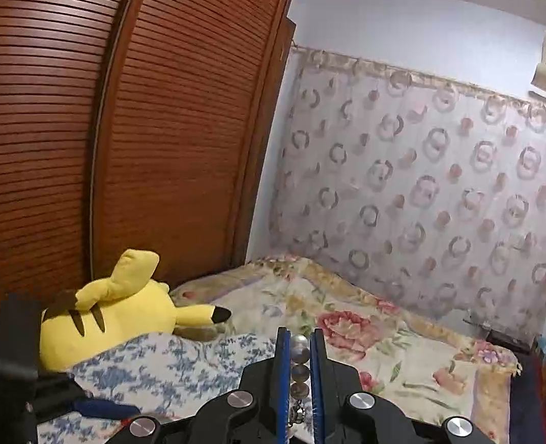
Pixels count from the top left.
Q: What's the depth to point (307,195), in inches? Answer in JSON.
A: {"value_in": 91.0}
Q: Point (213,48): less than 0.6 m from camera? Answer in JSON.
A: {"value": false}
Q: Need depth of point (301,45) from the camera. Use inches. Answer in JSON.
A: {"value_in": 87.0}
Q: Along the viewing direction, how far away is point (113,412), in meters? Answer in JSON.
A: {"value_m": 0.205}
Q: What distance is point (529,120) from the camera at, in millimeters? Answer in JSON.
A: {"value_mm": 1414}
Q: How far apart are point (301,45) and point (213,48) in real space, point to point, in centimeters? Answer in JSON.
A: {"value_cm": 147.7}
